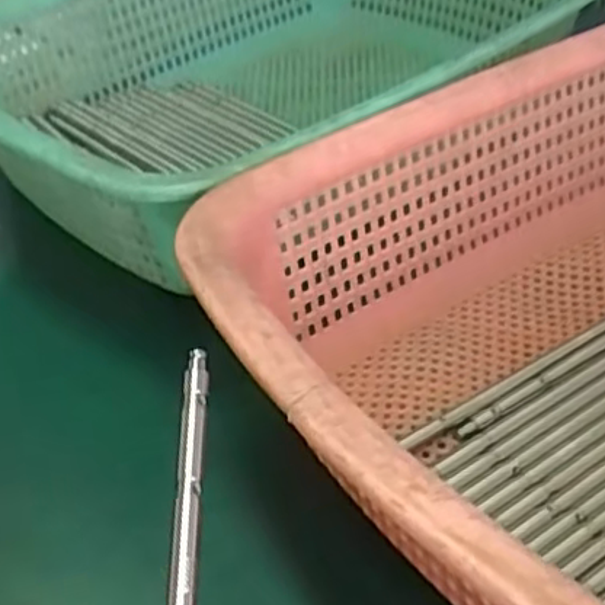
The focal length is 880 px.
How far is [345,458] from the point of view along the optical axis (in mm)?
192

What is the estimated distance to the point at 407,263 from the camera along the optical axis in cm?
33.7

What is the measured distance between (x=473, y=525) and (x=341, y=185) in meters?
0.154

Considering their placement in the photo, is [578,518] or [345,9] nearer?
[578,518]

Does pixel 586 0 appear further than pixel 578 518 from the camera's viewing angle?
Yes

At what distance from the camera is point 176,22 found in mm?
495

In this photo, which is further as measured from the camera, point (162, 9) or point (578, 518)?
point (162, 9)

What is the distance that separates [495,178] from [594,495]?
0.448ft

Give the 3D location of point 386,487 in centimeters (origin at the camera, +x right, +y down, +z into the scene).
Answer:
(1.7, 3.8, 18.4)

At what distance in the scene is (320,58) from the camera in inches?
20.16

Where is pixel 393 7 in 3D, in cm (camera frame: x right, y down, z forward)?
(5.5, -17.7, 52.9)

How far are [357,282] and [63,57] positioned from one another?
231 millimetres

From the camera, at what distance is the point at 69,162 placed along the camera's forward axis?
299 mm

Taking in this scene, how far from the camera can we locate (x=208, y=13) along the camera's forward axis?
0.501 meters

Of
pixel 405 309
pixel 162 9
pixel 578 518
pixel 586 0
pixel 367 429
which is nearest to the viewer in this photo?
pixel 367 429

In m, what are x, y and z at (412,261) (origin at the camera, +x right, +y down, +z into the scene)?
(0.042, -0.016, 0.337)

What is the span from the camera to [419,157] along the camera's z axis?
318mm

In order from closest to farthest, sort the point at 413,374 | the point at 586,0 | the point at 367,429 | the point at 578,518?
the point at 367,429 < the point at 578,518 < the point at 413,374 < the point at 586,0

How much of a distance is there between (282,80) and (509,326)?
247 mm

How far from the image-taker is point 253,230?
0.924 ft

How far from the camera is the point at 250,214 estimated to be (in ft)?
0.920
